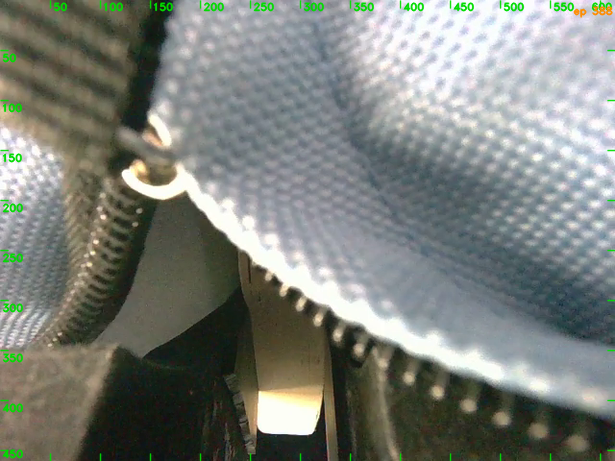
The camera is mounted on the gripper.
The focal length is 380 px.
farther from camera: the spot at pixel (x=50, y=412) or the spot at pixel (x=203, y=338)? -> The spot at pixel (x=203, y=338)
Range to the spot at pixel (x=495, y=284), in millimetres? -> Around 62 mm
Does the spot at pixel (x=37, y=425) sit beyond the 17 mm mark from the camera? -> Yes
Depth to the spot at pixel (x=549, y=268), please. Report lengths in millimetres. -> Around 60 mm
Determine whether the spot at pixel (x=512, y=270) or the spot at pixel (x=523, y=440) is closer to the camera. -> The spot at pixel (x=523, y=440)
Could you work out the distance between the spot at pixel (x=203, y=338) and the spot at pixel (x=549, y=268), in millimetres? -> Around 69 mm
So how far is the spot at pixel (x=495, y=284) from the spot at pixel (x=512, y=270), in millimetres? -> Around 4 mm
